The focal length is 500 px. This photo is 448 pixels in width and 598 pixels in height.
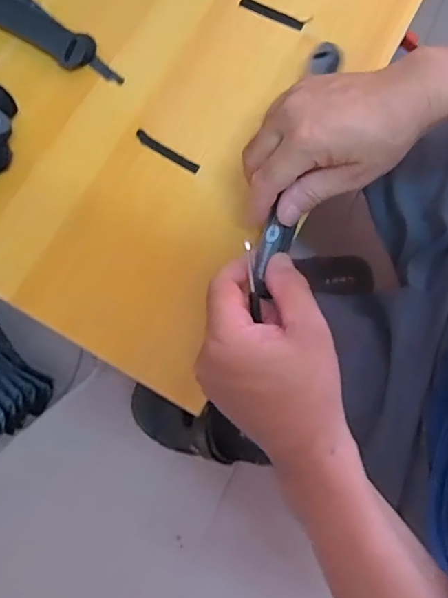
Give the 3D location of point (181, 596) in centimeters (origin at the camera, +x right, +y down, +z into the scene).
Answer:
(-5.4, 46.1, 100.5)

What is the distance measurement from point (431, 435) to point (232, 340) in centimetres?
24.3

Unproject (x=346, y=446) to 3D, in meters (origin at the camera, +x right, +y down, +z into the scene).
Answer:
(0.074, 0.080, 0.317)

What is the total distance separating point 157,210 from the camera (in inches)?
16.01

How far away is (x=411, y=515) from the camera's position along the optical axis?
0.445 m

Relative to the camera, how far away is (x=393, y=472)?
460mm

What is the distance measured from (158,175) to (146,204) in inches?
1.02

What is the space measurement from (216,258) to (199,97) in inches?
5.46

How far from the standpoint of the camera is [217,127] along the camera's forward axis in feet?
1.326

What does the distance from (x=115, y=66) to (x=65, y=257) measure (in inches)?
6.50

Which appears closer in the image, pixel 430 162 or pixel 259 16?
pixel 259 16

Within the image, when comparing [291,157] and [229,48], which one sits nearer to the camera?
[291,157]

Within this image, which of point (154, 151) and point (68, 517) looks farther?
point (68, 517)

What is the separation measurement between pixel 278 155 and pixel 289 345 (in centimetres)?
11.6

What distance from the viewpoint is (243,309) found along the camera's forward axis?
0.328m

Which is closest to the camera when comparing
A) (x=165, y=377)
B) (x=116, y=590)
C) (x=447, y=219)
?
(x=165, y=377)

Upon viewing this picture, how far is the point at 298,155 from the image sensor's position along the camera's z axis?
300 mm

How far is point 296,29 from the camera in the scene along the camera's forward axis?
1.296 ft

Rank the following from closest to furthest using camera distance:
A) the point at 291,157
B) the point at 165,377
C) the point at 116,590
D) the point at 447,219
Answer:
the point at 291,157 < the point at 165,377 < the point at 447,219 < the point at 116,590

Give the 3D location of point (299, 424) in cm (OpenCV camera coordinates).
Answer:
(4.5, 6.6, 31.1)

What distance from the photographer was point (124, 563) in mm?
1011

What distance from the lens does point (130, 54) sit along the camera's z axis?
415 mm

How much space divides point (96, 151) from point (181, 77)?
0.308 ft
